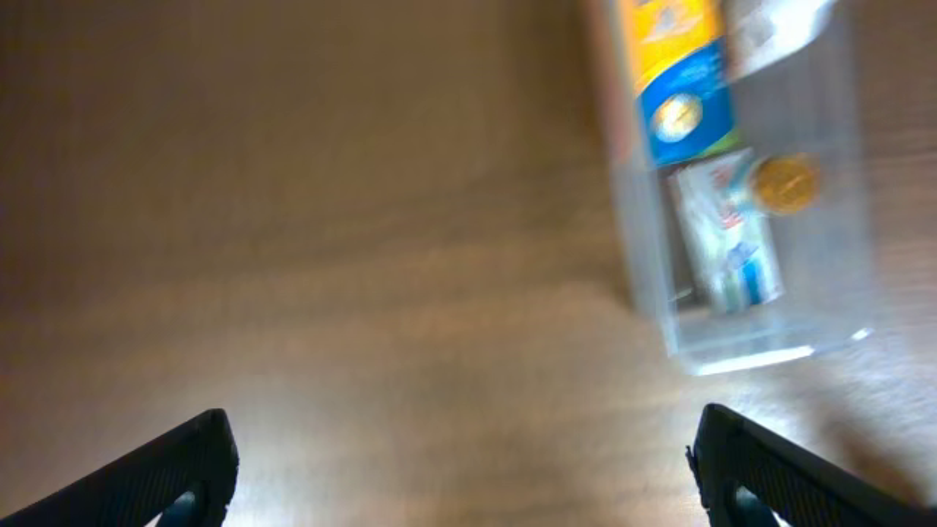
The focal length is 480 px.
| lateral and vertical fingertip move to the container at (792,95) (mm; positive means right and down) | [+267, -26] |
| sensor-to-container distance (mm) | 388 |
